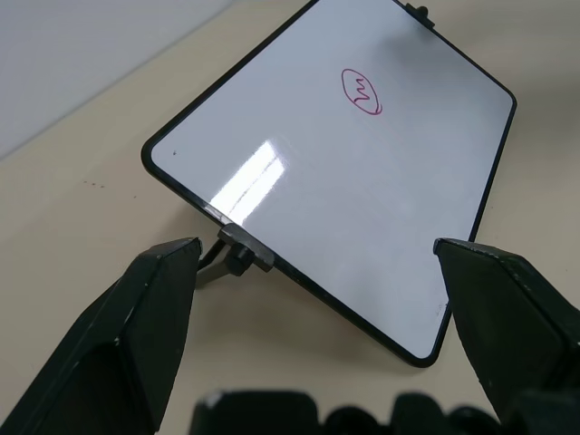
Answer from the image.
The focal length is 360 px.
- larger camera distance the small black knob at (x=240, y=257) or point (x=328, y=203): point (x=328, y=203)
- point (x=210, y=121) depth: 17.4 cm
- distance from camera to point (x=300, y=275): 16.3 cm
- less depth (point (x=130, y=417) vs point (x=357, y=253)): point (x=130, y=417)
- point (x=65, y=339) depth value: 6.1 cm
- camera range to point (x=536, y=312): 6.4 cm
